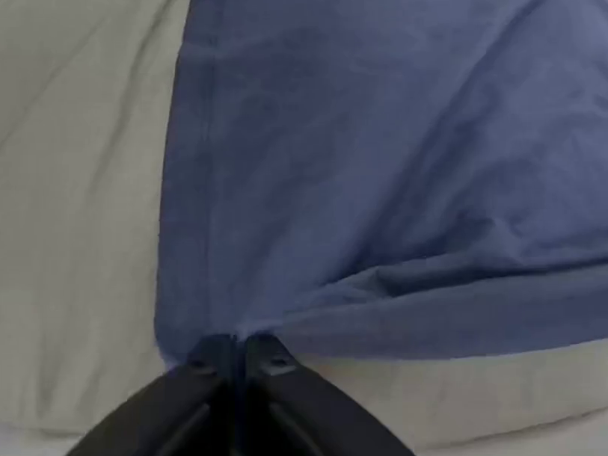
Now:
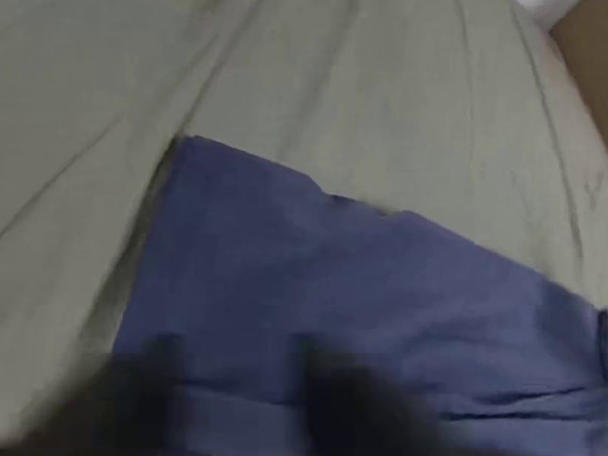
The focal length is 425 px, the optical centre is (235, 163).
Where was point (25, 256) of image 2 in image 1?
[28, 153]
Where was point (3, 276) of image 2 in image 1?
[10, 175]
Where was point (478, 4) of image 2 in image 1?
out of view
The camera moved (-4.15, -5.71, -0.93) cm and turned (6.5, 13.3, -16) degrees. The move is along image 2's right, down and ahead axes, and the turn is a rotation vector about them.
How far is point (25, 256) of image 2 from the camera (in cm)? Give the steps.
Same point in image 1: (28, 153)
Lens distortion: too large to triangulate
Estimated depth ≈ 16.4 cm
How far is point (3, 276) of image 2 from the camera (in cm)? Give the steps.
Same point in image 1: (10, 175)
Lens distortion: too large to triangulate
Estimated depth ≈ 15.6 cm
